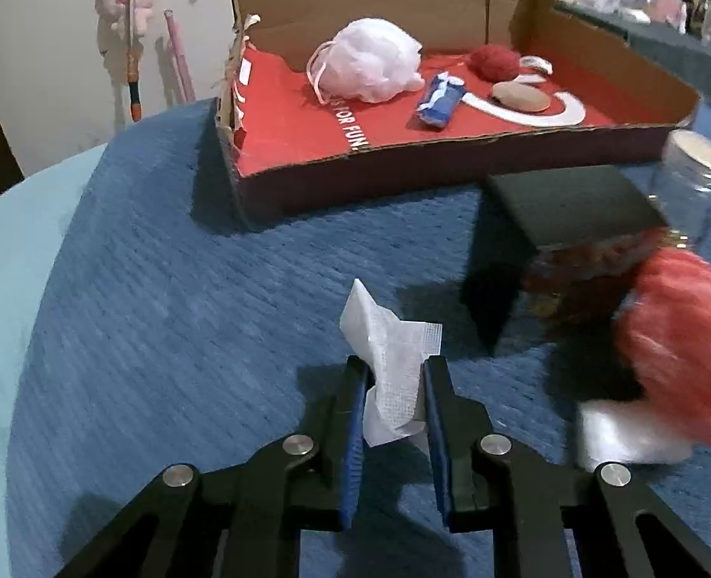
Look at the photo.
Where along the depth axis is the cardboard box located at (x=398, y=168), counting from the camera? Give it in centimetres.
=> Approximately 20 centimetres.
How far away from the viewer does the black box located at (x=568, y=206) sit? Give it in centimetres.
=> Approximately 12 centimetres.
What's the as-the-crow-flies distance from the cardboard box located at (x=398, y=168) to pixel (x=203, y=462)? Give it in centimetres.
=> Approximately 17 centimetres.
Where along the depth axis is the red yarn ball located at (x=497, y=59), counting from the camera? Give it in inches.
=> Approximately 13 inches.
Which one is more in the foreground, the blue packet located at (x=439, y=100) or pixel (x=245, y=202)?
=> Pixel (x=245, y=202).
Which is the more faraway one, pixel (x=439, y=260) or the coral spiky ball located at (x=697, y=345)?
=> Pixel (x=439, y=260).
